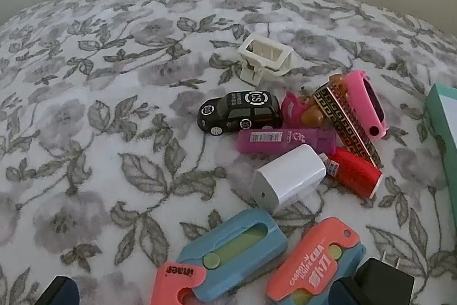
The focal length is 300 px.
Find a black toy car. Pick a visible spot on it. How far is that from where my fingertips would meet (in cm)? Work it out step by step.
Where the fingertips would meet: pixel (201, 271), depth ≈ 13.1 cm
Black toy car: pixel (241, 109), depth ≈ 23.6 cm
Forward = object depth - fingertip depth = 23.6 - 13.1 = 10.5 cm
Right of the fingertips ≈ 3.3 cm
Down from the fingertips ≈ -10.5 cm
Distance = √(forward² + right² + down²) = √(10.5² + 3.3² + (-10.5)²) = 15.2 cm
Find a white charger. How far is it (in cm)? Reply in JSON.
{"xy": [289, 176], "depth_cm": 18.2}
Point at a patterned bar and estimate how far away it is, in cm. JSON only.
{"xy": [348, 118], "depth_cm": 19.9}
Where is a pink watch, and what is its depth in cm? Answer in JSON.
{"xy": [367, 103], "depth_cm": 19.8}
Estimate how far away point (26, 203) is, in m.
0.25
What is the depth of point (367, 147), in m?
0.20
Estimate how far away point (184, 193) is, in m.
0.23
